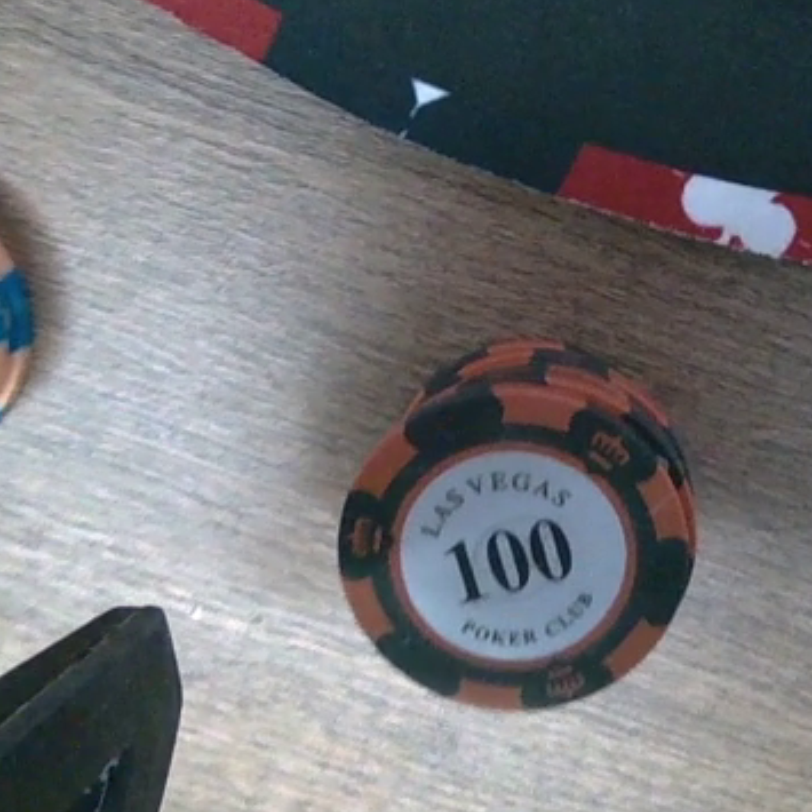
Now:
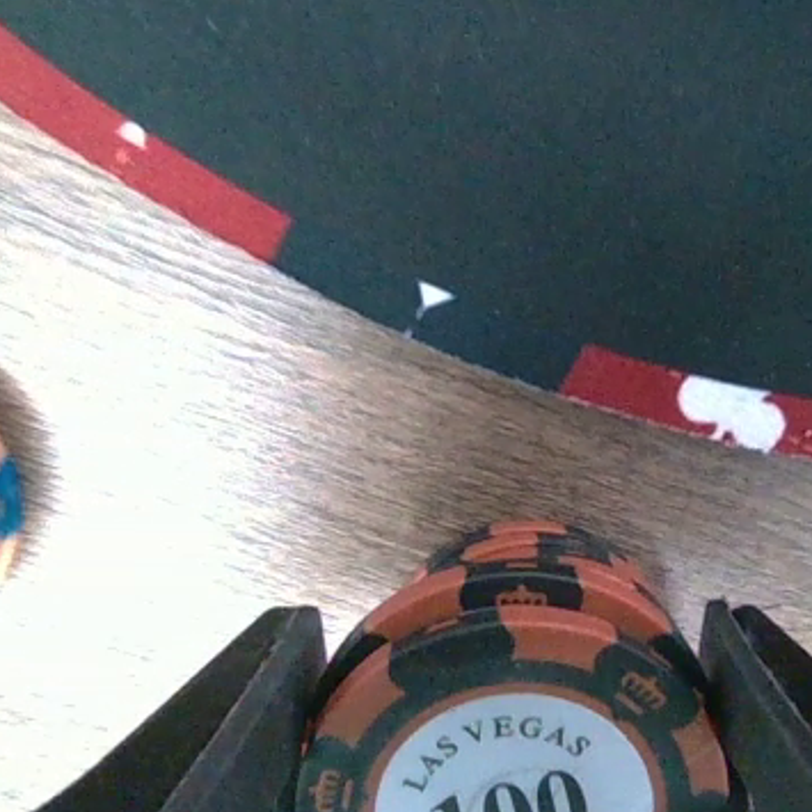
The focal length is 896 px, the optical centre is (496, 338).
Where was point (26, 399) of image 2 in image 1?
[32, 213]
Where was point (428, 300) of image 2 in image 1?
[422, 98]
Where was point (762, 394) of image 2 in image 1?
[771, 195]
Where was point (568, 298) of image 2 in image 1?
[565, 94]
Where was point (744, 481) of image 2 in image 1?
[754, 293]
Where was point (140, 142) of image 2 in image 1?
out of view
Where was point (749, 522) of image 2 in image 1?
[760, 338]
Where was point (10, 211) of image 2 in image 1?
[9, 20]
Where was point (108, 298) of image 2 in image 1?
[107, 107]
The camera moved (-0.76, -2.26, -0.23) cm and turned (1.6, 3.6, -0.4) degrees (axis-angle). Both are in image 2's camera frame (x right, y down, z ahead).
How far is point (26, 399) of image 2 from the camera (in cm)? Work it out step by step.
Match in image 1: (32, 213)
Lens distortion: small
Without the rotation = (32, 213) rotated by (-1.6, -3.6, 0.4) degrees = (-39, 231)
Disparity in y = 231 - 399 = -168 px
Pixels from centre = 231 - 338 = -107 px
Depth = (focal length * move down - pixels from centre * move ahead) / disparity = (896 * (-2.26) - (-107) * (-0.23)) / (-168) = (-2024.96 - 24.61) / (-168) = -2049.57 / (-168) = 12.2 cm
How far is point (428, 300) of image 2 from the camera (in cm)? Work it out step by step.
Match in image 1: (422, 98)
Lens distortion: small
Without the rotation = (422, 98) rotated by (-1.6, -3.6, 0.4) degrees = (367, 122)
Disparity in y = 122 - 300 = -178 px
Pixels from centre = 122 - 338 = -216 px
Depth = (focal length * move down - pixels from centre * move ahead) / disparity = (896 * (-2.26) - (-216) * (-0.23)) / (-178) = (-2024.96 - 49.68) / (-178) = -2074.64 / (-178) = 11.7 cm
